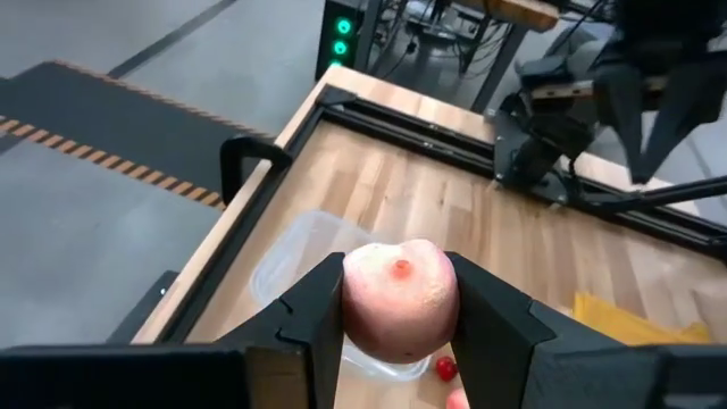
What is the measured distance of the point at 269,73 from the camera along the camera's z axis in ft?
7.377

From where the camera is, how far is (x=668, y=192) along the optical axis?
56.0 cm

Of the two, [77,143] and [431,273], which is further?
[77,143]

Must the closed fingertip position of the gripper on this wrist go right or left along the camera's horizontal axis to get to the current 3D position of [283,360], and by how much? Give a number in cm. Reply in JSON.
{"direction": "left", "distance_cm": 2.1}

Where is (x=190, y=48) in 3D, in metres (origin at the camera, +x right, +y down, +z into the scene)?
(-1.075, -0.976, 2.238)

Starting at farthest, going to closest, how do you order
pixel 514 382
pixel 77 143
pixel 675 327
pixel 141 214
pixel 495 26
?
pixel 495 26, pixel 77 143, pixel 141 214, pixel 675 327, pixel 514 382

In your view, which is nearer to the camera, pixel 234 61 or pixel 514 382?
pixel 514 382

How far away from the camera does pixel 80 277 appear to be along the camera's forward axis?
3.991 feet

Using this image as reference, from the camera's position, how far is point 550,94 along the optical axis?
0.328 metres

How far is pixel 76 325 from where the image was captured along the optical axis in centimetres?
112.5

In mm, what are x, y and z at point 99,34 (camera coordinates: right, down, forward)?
(-1556, -1009, 2126)

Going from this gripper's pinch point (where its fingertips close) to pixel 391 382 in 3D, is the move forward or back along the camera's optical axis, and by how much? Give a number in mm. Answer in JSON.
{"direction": "forward", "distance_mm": 265}

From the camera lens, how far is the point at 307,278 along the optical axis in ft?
0.278

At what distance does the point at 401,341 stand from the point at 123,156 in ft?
6.063

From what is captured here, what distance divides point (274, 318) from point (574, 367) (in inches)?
1.87

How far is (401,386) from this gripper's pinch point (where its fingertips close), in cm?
31.2

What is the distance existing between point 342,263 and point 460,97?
246.3 cm

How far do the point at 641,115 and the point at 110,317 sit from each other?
4.637 feet

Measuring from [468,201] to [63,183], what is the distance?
159.9 centimetres

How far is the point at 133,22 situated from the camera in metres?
2.281

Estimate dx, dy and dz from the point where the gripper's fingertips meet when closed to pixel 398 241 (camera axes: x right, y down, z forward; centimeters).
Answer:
(3.3, 2.6, 38.5)

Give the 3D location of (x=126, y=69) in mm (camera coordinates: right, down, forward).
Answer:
(-1297, -746, 1976)

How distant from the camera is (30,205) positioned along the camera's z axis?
1341mm

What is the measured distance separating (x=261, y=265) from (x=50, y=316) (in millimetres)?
1215

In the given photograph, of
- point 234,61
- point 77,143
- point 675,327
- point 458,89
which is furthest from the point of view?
point 458,89

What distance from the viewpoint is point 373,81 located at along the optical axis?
2.422ft

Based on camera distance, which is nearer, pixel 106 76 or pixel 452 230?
pixel 452 230
